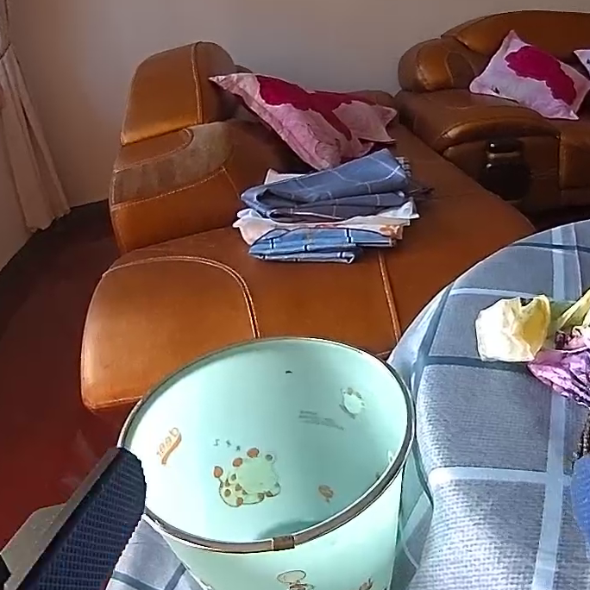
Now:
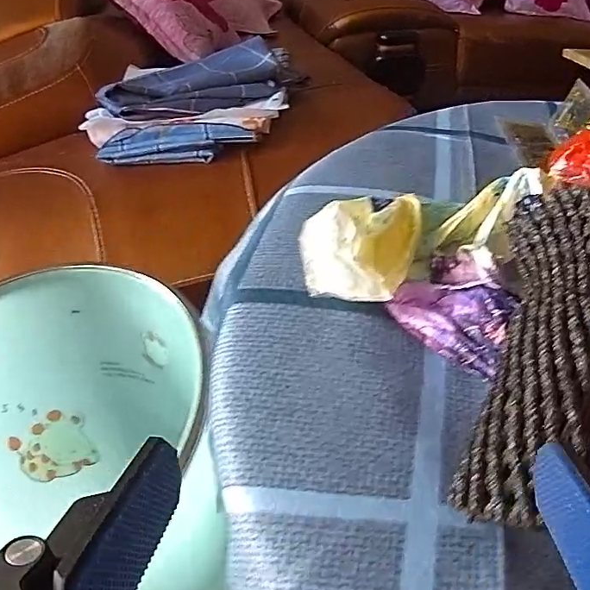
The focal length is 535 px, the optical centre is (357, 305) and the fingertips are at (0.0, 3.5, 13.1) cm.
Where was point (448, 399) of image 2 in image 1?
[567, 421]
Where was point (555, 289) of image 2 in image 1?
out of view
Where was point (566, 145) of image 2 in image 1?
out of view
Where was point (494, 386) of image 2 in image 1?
out of view
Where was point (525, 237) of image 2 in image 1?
out of view
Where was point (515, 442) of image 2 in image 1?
out of view
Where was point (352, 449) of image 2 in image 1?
[512, 446]
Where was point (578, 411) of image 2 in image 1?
out of view
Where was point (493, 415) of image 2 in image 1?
out of view
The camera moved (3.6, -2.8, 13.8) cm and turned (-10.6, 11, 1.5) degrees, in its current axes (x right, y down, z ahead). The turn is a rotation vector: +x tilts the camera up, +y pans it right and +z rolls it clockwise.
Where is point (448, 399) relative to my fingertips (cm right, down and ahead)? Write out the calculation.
In image 1: (567, 421)
Lens distortion: too large to triangulate
Depth ≈ 21.5 cm
Right of the camera = (x - centre x) * depth / focal length = (448 - 357) * 21.5 / 535 = 3.7 cm
Down from the camera = (y - centre y) * depth / focal length = (399 - 305) * 21.5 / 535 = 3.8 cm
From the fingertips = (right, down, depth) - fingertips = (3.7, 3.8, 21.5) - (0.0, 3.5, 13.1) = (3.7, 0.3, 8.4) cm
Between the fingers? no
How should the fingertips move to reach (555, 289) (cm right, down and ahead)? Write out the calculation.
In image 1: out of view, so can't triangulate
Depth ≈ 17.0 cm
Right of the camera ≈ 6.6 cm
Down from the camera ≈ -0.5 cm
From the fingertips = (right, down, depth) - fingertips = (6.6, -0.5, 17.0) - (0.0, 3.5, 13.1) = (6.6, -4.0, 3.9) cm
Between the fingers? no
